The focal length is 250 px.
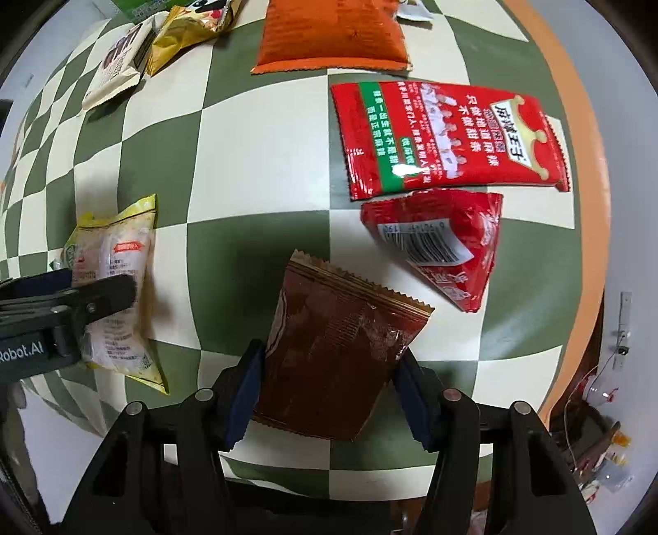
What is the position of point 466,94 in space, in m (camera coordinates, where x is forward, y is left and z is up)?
(0.104, -0.086, 0.111)

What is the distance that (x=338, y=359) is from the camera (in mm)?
100

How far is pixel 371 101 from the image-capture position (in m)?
0.112

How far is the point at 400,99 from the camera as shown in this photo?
0.359ft

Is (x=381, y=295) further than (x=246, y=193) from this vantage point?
No

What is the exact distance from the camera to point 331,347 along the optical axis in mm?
100

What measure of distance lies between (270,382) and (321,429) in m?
0.034

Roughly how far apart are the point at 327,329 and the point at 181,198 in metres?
0.127

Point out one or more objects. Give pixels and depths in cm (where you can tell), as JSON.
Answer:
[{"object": "orange packet", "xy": [332, 37]}, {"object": "yellow packet", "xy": [119, 263]}, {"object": "gold packet", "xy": [185, 33]}, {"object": "brown snack packet", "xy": [337, 350], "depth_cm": 10.0}, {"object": "cream packet", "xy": [115, 65]}, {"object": "flat red packet", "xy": [448, 136]}]

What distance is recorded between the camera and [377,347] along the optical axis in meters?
0.098

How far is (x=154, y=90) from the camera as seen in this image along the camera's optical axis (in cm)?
14.3

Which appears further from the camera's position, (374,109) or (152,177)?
(152,177)

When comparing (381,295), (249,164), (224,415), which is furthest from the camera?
(249,164)

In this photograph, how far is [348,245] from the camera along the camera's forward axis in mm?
132

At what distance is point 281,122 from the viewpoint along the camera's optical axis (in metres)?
0.129

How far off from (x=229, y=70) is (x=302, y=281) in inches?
6.54

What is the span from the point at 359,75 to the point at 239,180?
0.315 feet

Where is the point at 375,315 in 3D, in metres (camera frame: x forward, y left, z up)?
(0.097, -0.021, -0.014)
